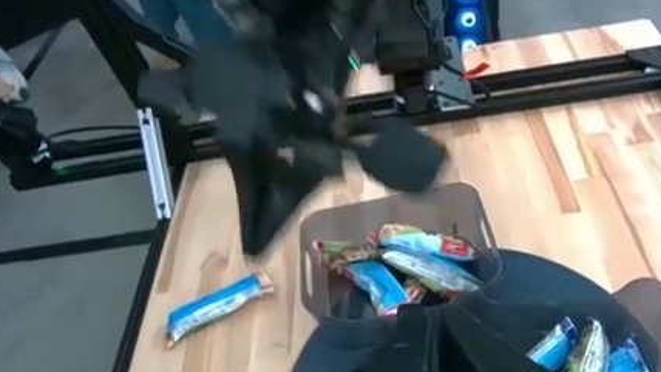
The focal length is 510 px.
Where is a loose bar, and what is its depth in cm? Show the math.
Pixel: (218, 306)
Endpoints: (167, 329), (268, 277)
Span in the image = √((268 − 167)² + (329 − 277)²) = 114 px
Physical span ≈ 12.6 cm
Depth = focal length × physical span ÷ span in the image = 510 × 12.6 ÷ 114 = 56.4 cm
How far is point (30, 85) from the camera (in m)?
2.71
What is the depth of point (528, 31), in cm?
238.2
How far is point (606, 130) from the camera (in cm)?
68.5
